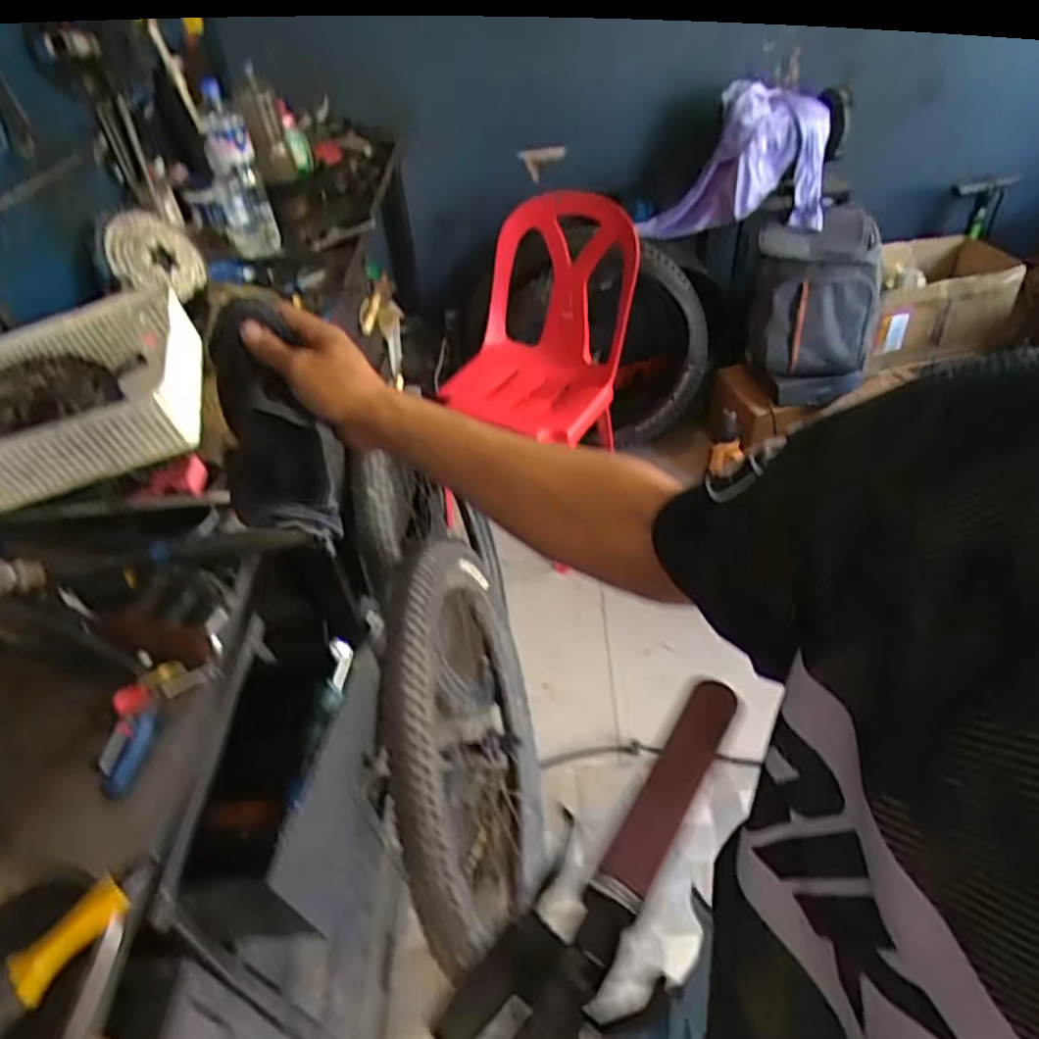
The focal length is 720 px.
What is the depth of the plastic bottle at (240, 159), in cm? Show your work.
Edge pixels: (205, 79), (260, 258)
Physical size ~ 38.0 cm
Apparent size = sqrt((260 - 205)**2 + (258 - 79)**2) = 187 px
Distance = focal length * physical size / apparent size = 720 * 38.0 / 187 = 146.3 cm
